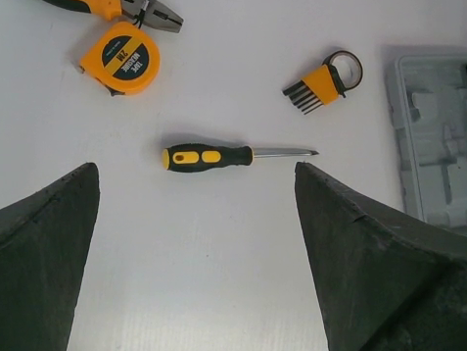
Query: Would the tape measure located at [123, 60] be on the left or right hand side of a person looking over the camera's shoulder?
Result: left
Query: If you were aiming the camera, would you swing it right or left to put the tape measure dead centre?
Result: left
